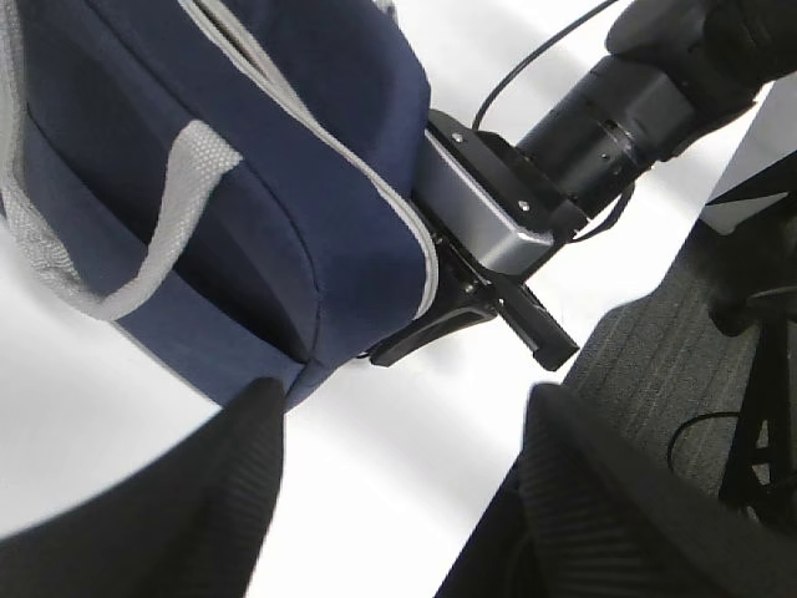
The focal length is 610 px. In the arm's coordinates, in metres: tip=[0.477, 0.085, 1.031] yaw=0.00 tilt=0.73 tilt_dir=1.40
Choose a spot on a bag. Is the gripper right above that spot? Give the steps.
Bag: at (208, 155)
Spot straight below the gripper: (335, 487)
Error right in the image: about -0.056 m
Error up in the image: about 0.093 m
Image right, in the arm's axes = (cos(yaw), sin(yaw)) = (cos(0.00), sin(0.00)) = (1.000, 0.000)
Image up, in the arm's axes = (-sin(yaw), cos(yaw)) = (0.000, 1.000)
Move = error right * image right + error up * image up = -0.056 * (1.000, 0.000) + 0.093 * (0.000, 1.000) = (-0.056, 0.093) m
Target = tip + move = (0.477, 0.085) + (-0.056, 0.093) = (0.421, 0.178) m
Distance to move = sqrt((-0.056)^2 + 0.093^2) = 0.109 m
Lined up (within 0.02 m)? 0.109 >= 0.02, so no
